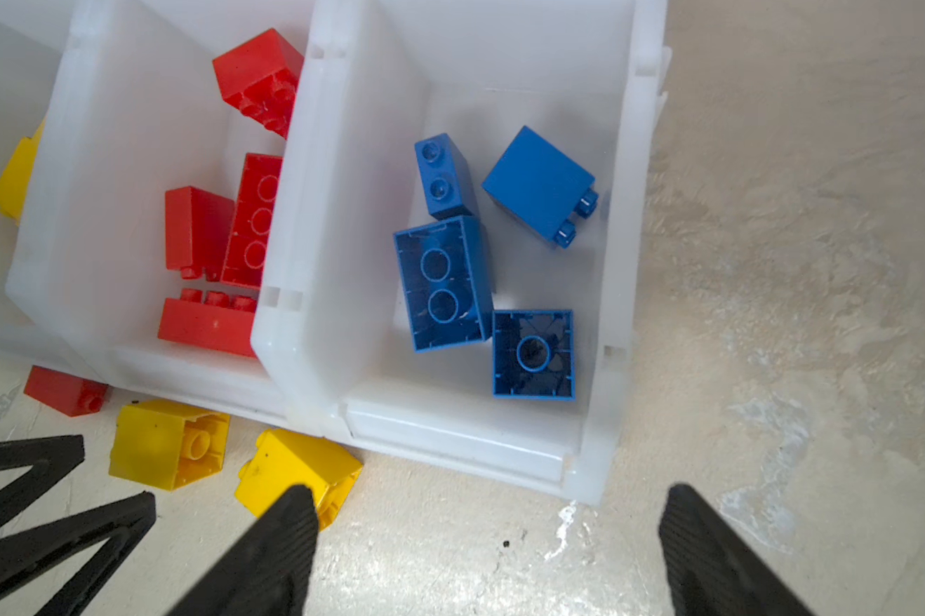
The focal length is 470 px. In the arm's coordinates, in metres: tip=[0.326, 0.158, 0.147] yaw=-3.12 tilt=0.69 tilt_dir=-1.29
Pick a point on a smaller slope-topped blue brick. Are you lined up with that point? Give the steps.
Smaller slope-topped blue brick: pixel (536, 182)
Going straight down, the gripper lands at: (540, 442)
Error right in the picture ≈ 0.000 m
Error up in the picture ≈ 0.098 m
Picture right, in the arm's axes = (cos(yaw), sin(yaw)) = (cos(-3.12), sin(-3.12)) = (-1.000, -0.022)
Picture up, in the arm's axes = (-sin(yaw), cos(yaw)) = (0.022, -1.000)
Move = error right × picture right + error up × picture up = 0.000 × (-1.000, -0.022) + 0.098 × (0.022, -1.000) = (0.002, -0.098) m
Target = tip + move = (0.326, 0.158) + (0.002, -0.098) = (0.328, 0.060) m
Length of the move = √(0.002² + (-0.098)²) = 0.098 m
Lined up (within 0.02 m)? 0.098 ≥ 0.02, so no
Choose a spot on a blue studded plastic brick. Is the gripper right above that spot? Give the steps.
Blue studded plastic brick: pixel (443, 262)
Going straight down, the gripper lands at: (540, 442)
Error right in the picture ≈ -0.040 m
Error up in the picture ≈ 0.066 m
Picture right, in the arm's axes = (cos(yaw), sin(yaw)) = (cos(-3.12), sin(-3.12)) = (-1.000, -0.022)
Picture up, in the arm's axes = (-sin(yaw), cos(yaw)) = (0.022, -1.000)
Move = error right × picture right + error up × picture up = -0.040 × (-1.000, -0.022) + 0.066 × (0.022, -1.000) = (0.041, -0.065) m
Target = tip + move = (0.326, 0.158) + (0.041, -0.065) = (0.367, 0.093) m
Length of the move = √(0.041² + (-0.065)²) = 0.077 m
Lined up (within 0.02 m)? 0.077 ≥ 0.02, so no
